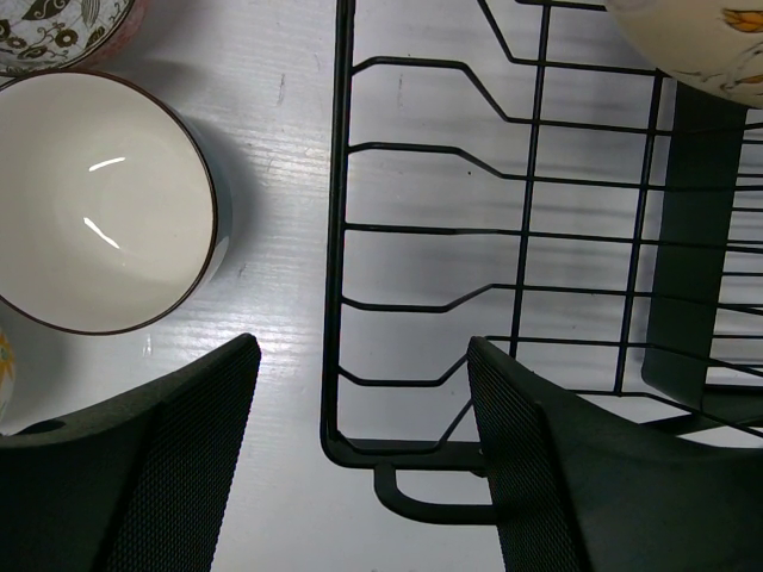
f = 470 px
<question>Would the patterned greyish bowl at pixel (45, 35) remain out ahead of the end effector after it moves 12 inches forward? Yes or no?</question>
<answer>No.</answer>
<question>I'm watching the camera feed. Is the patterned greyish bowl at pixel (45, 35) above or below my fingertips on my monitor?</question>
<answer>The patterned greyish bowl at pixel (45, 35) appears above the fingertips in the camera image.</answer>
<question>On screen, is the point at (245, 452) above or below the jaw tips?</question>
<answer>In the picture, the point at (245, 452) is below the jaw tips.</answer>
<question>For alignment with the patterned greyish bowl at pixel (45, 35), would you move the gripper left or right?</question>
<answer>Left, I think.</answer>
